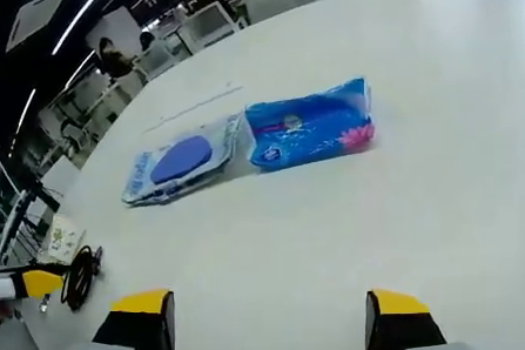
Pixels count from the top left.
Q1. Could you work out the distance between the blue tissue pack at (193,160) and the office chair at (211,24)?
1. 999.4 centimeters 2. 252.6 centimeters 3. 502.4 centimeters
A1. 2.

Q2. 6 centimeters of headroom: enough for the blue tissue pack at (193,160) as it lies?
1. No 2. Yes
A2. 2.

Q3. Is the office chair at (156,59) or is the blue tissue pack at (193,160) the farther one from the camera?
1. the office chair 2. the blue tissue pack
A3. 1.

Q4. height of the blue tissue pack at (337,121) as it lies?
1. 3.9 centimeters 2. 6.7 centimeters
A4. 1.

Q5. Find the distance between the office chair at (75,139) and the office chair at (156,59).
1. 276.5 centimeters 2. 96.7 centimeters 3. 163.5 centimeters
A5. 1.

